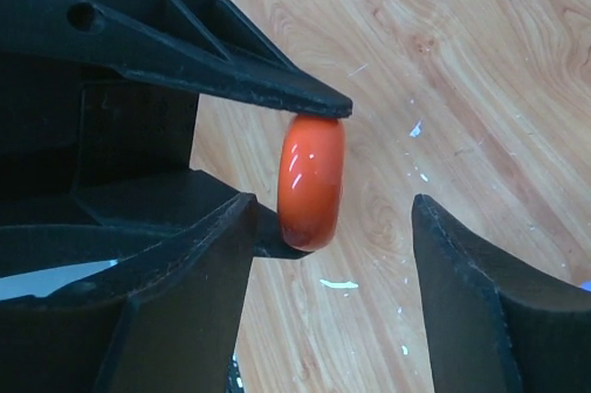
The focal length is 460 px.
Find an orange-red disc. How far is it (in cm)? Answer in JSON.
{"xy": [311, 166], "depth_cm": 13.8}
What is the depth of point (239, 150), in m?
0.466
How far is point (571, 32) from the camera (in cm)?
34.2
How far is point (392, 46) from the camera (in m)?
0.422
